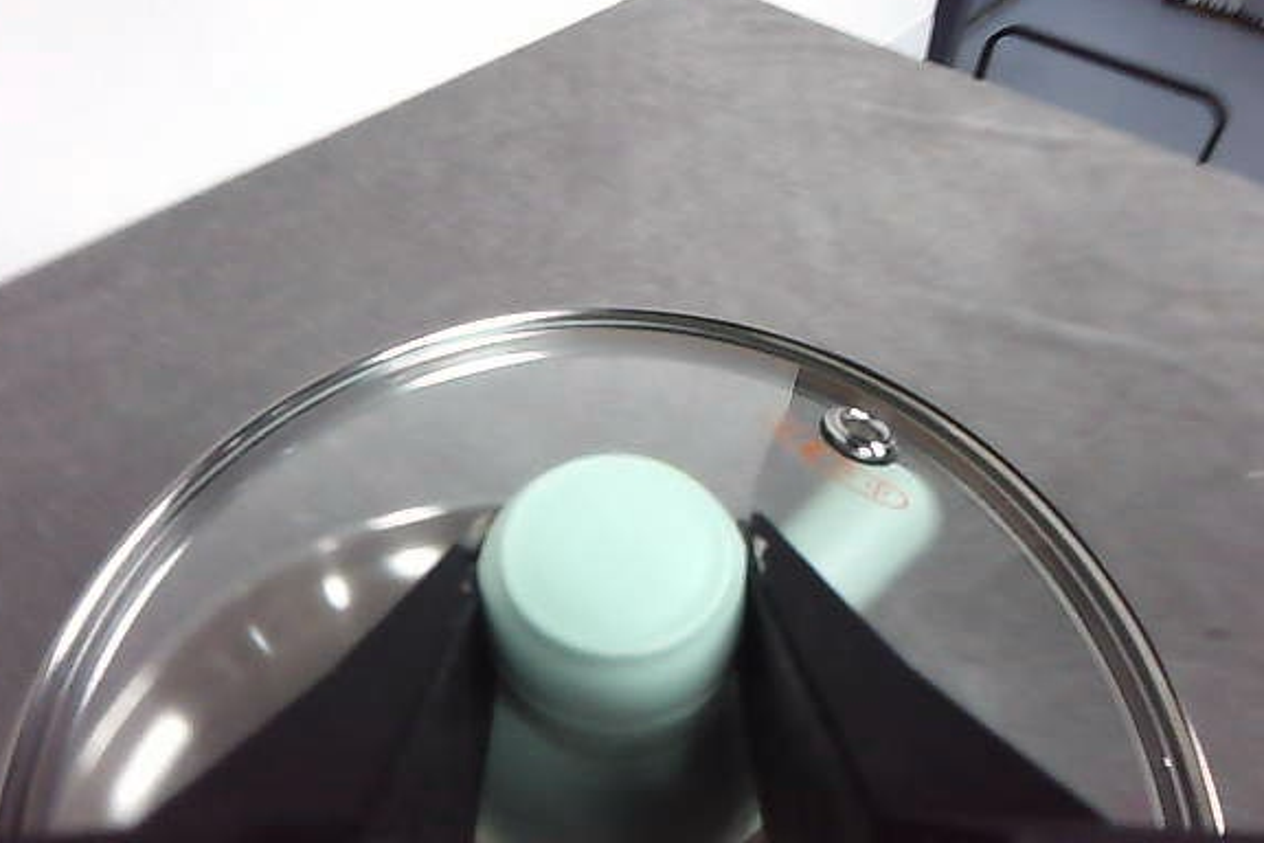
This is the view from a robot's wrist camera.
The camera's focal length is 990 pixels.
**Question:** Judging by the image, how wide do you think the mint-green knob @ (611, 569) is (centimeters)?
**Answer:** 2.7 centimeters

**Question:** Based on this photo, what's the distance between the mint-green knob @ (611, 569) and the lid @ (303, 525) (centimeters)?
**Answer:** 8.6 centimeters

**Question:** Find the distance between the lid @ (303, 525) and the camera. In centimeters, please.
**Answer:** 17.3 centimeters

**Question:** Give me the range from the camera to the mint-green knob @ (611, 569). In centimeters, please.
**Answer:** 10.7 centimeters

